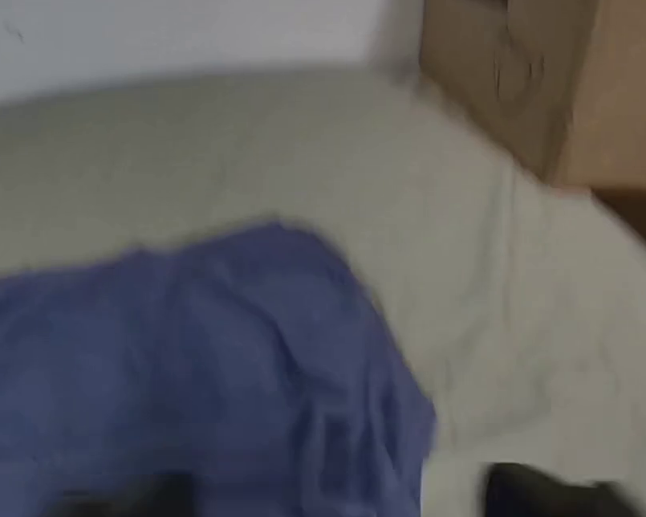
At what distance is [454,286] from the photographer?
36.0 centimetres

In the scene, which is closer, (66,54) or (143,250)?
(143,250)

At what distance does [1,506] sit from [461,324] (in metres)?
0.335

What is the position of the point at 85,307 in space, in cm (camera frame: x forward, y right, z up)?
(31.3, -17.9, -3.6)

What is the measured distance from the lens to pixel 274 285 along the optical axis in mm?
328

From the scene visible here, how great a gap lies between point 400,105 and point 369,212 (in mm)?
319

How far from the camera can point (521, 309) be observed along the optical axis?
33.9 centimetres

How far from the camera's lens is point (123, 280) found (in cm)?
33.1

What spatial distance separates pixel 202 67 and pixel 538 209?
2.378 feet

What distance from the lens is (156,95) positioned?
0.735 meters

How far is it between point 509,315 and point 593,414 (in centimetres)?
10.2

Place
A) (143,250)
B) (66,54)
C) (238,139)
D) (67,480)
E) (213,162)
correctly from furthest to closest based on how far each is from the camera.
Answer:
(66,54) > (238,139) > (213,162) > (143,250) > (67,480)

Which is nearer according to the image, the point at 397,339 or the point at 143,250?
the point at 397,339

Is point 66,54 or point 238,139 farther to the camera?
point 66,54

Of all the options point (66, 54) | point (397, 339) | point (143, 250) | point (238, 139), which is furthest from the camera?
point (66, 54)

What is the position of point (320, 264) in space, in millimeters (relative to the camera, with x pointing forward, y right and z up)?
(354, -2, -5)

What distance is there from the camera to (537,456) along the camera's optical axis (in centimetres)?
24.2

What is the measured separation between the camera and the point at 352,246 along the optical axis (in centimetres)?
39.9

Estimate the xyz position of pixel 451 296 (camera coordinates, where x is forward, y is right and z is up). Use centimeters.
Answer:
(35.2, 10.2, -3.0)

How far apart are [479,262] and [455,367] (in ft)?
0.403

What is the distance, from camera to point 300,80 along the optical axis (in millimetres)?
780

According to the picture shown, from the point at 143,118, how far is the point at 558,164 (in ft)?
1.924

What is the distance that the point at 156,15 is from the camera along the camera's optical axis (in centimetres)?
85.8
